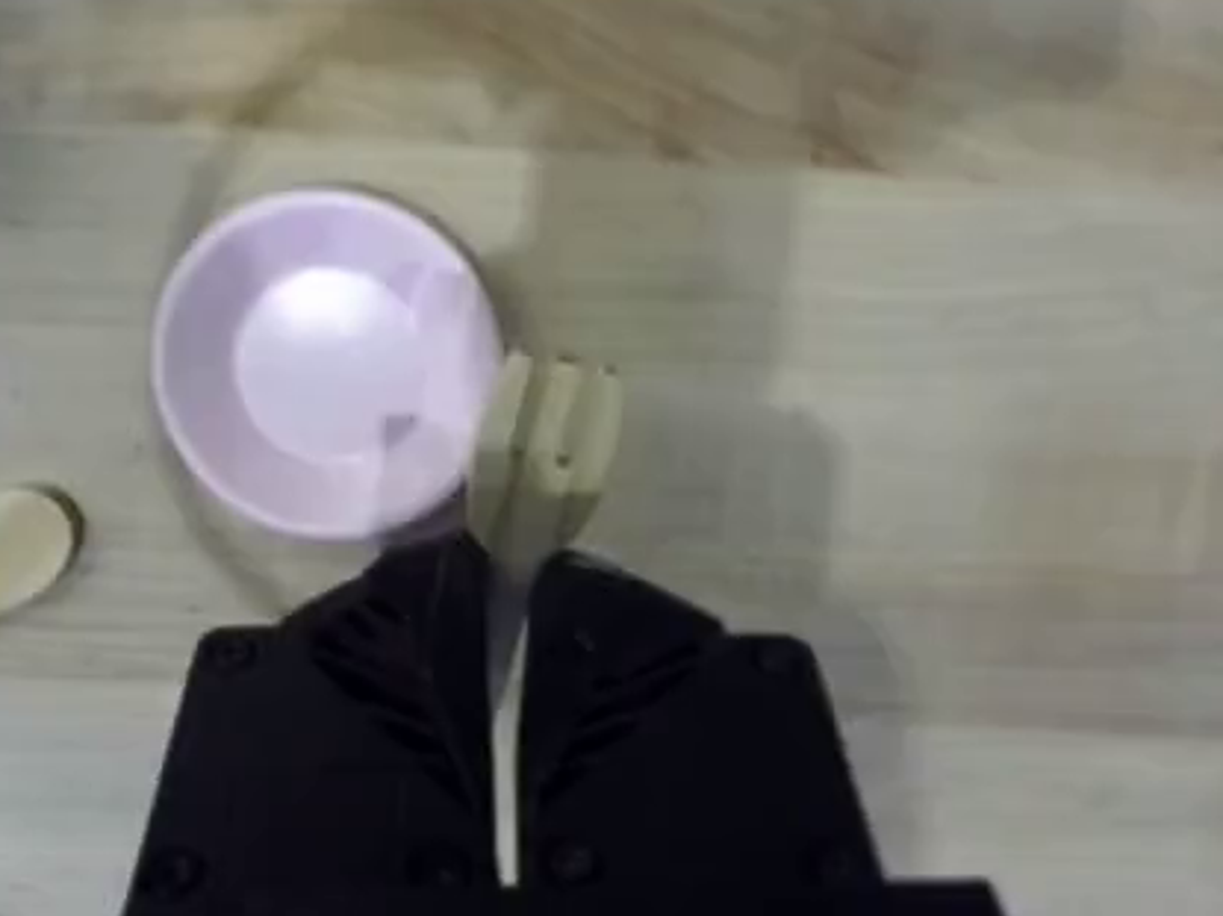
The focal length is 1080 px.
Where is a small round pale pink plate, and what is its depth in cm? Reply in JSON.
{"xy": [325, 331], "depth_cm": 24.7}
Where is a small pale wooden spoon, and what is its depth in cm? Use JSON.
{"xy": [19, 534], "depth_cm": 26.1}
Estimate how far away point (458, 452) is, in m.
0.250
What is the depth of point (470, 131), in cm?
24.0
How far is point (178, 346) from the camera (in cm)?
24.3
